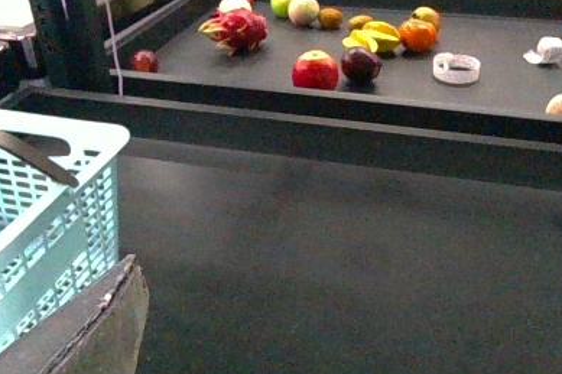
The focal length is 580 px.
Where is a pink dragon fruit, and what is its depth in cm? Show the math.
Location: (237, 31)
Endpoints: (215, 12), (257, 45)
Apparent size = √((257 - 215)² + (45 - 12)²) = 53 px
Real size ≈ 12.7 cm
Distance from the camera = focal length × real size / apparent size = 580 × 12.7 / 53 = 139.0 cm
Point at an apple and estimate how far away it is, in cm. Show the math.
Location: (314, 71)
Endpoints: (292, 69), (337, 69)
Apparent size = 337 - 292 = 45 px
Real size ≈ 9.0 cm
Distance from the camera = focal length × real size / apparent size = 580 × 9.0 / 45 = 116.0 cm
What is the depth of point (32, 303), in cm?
51.0
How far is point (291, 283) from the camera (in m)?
0.709
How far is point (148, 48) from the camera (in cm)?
131.6
